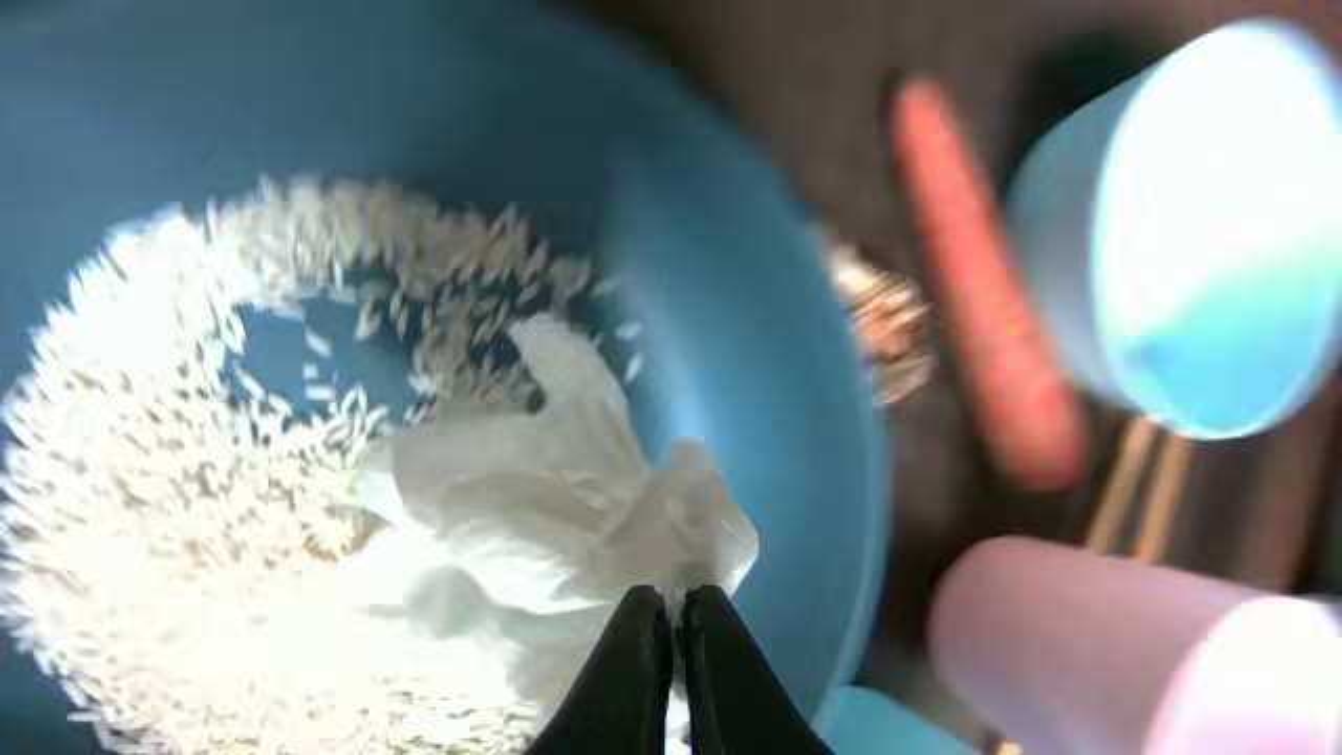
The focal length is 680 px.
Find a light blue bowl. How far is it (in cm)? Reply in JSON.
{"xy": [468, 97], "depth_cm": 14.4}
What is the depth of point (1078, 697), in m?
0.169
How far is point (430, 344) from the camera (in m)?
0.161
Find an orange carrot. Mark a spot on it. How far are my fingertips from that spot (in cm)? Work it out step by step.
Where the fingertips would meet: pixel (670, 619), depth ≈ 9.5 cm
Orange carrot: pixel (1022, 395), depth ≈ 20.6 cm
Forward = object depth − fingertip depth = 20.6 − 9.5 = 11.1 cm
Right of the fingertips ≈ 10.5 cm
Down from the fingertips ≈ -2.9 cm
Straight-line distance = √(forward² + right² + down²) = √(11.1² + 10.5² + (-2.9)²) = 15.6 cm
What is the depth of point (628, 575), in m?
0.102
